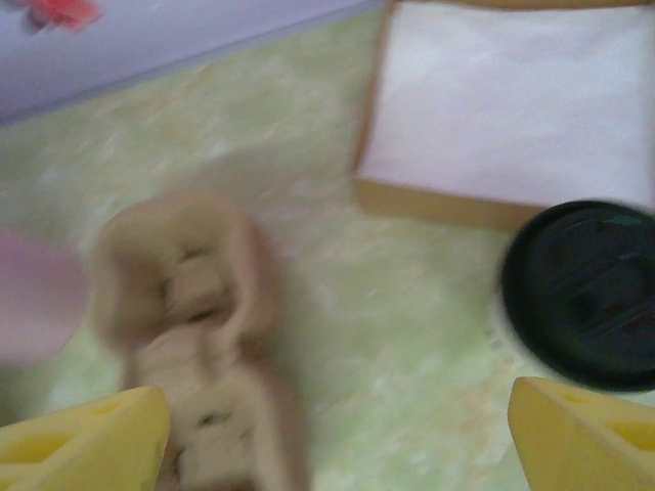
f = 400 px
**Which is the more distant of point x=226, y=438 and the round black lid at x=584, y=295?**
Point x=226, y=438.

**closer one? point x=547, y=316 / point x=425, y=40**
Point x=547, y=316.

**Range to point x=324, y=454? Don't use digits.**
Two hundred seventy-five millimetres.

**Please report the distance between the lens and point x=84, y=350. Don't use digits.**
Three hundred thirty-two millimetres.

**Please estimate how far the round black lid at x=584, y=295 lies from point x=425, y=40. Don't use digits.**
Two hundred sixty-nine millimetres.

